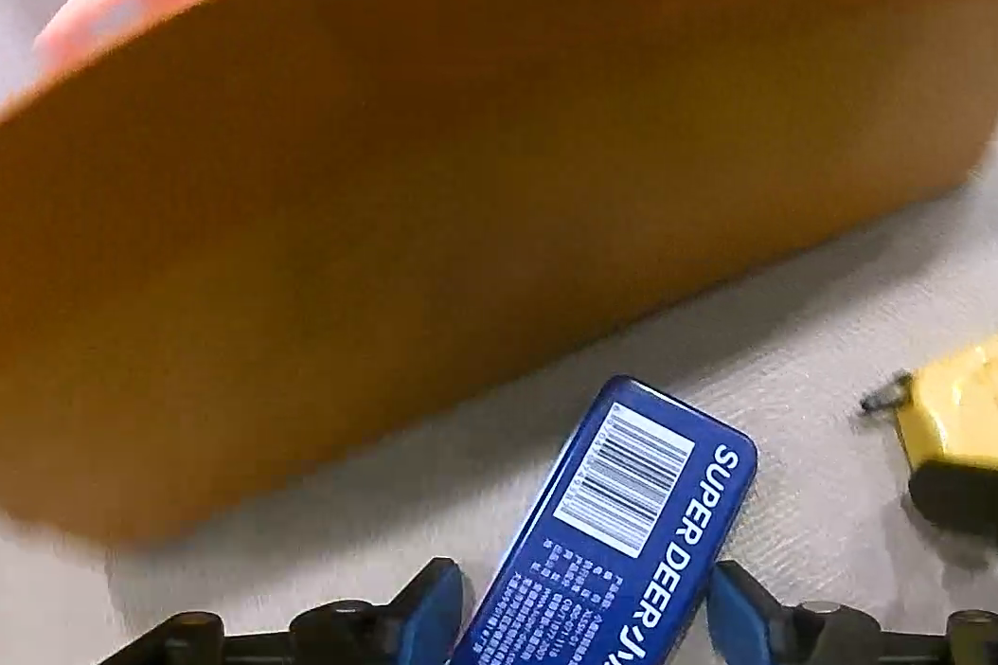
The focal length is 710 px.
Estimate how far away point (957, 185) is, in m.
0.217
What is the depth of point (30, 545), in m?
0.164
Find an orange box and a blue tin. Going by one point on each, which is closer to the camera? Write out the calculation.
Orange box: pixel (448, 176), depth ≈ 10.6 cm
Blue tin: pixel (598, 584), depth ≈ 15.0 cm
Depths: 10.6 < 15.0
Answer: orange box
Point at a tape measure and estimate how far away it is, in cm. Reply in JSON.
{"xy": [986, 412], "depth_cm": 15.7}
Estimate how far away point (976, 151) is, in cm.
18.0
